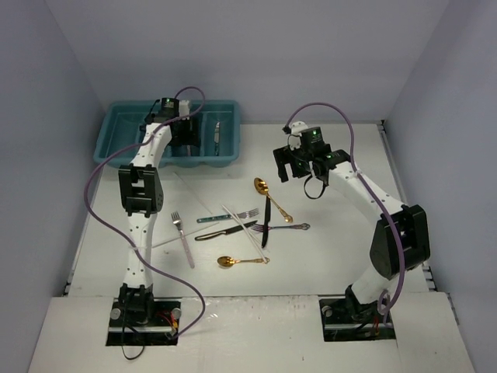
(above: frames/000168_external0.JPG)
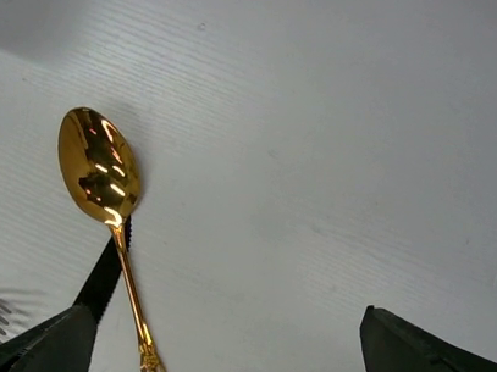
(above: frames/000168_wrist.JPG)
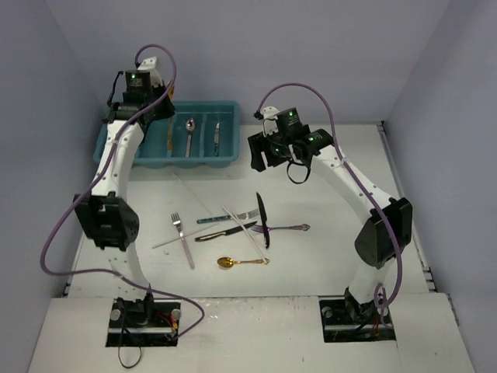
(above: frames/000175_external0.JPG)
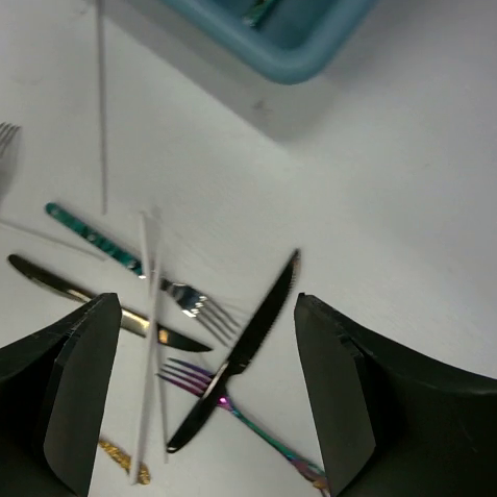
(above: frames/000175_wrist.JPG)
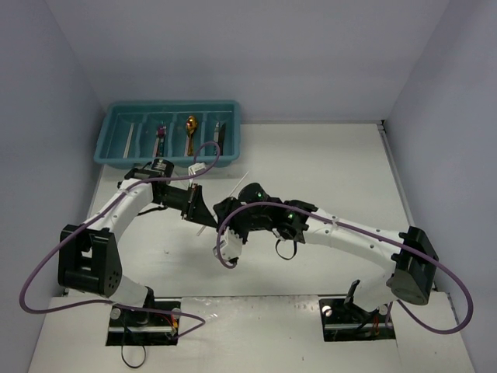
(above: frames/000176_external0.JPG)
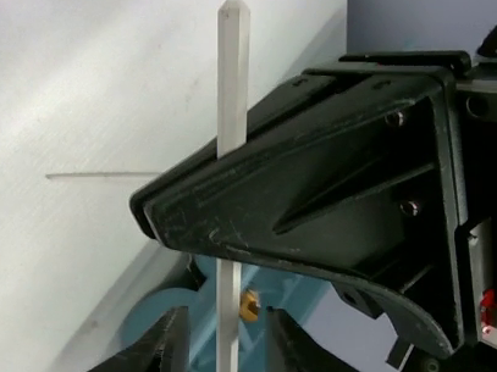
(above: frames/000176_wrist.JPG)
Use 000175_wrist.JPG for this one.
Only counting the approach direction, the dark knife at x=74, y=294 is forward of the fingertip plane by 137 millimetres.
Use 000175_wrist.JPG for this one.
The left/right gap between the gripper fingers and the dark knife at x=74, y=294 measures 124 millimetres to the left.
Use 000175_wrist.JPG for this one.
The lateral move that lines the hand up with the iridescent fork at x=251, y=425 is 41 millimetres to the right.
